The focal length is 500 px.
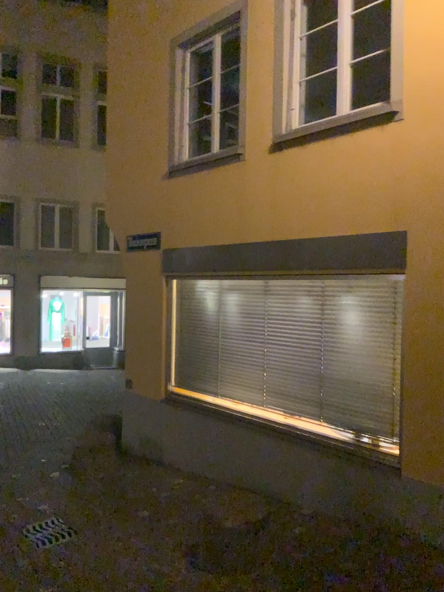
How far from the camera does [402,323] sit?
3.79m

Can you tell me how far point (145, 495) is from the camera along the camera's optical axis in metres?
4.80

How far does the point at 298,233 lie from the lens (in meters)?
4.49

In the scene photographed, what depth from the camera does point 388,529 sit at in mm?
3756

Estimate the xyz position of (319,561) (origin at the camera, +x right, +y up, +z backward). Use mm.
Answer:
(679, -1885, -3426)

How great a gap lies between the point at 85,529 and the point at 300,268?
2.89m

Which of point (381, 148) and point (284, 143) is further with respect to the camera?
point (284, 143)

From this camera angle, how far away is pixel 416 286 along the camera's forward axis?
366 cm

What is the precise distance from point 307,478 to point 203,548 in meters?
1.15

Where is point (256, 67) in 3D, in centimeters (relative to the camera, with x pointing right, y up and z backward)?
(35, 221, -492)

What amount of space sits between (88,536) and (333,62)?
457 cm

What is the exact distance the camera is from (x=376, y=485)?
391 cm

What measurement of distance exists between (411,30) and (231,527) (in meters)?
3.79

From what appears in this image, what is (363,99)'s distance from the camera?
4125 millimetres

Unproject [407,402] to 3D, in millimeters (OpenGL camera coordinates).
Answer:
(1392, -845, -3707)

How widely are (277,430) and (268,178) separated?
241cm

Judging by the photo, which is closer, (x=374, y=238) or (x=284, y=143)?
(x=374, y=238)

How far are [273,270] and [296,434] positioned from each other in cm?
154

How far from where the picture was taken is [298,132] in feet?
14.7

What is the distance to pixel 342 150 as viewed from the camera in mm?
4145
